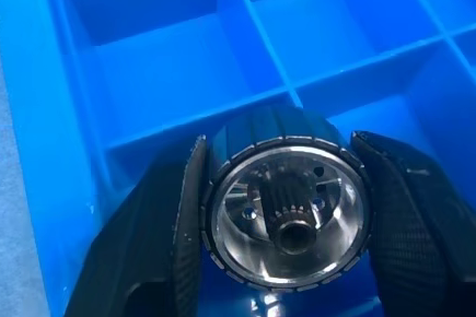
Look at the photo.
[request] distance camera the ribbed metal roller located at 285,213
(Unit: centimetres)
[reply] Somewhere near 7.8 cm.
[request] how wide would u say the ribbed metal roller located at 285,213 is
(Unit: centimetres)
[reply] That'd be about 3.2 cm.
